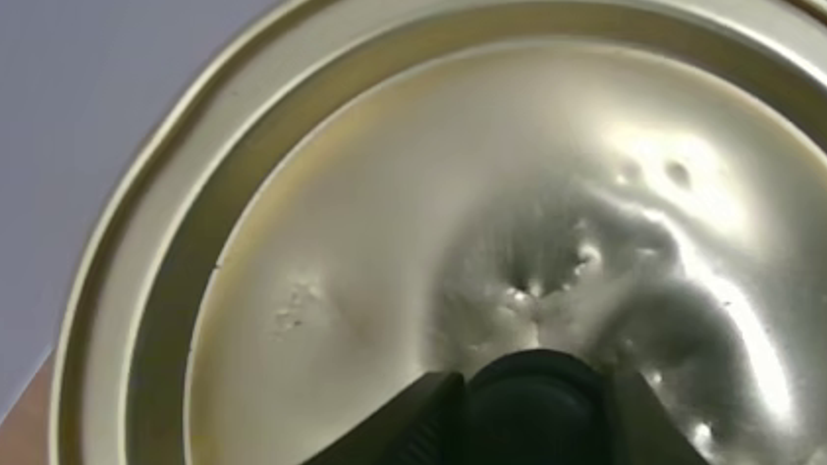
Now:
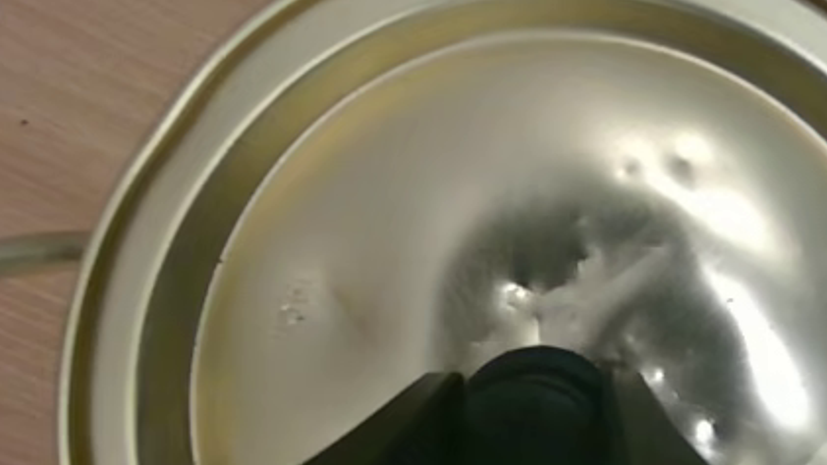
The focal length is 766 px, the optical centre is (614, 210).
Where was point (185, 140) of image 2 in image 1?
moved
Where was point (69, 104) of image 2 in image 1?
hidden
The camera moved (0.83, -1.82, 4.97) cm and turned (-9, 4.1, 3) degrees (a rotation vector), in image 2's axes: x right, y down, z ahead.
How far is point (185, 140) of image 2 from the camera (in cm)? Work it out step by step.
Same point in image 1: it moved, so can't triangulate
Depth by eye ≈ 13.5 cm
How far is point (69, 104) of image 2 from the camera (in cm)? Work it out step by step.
Same point in image 1: hidden, so can't triangulate
Depth by eye ≈ 21.6 cm
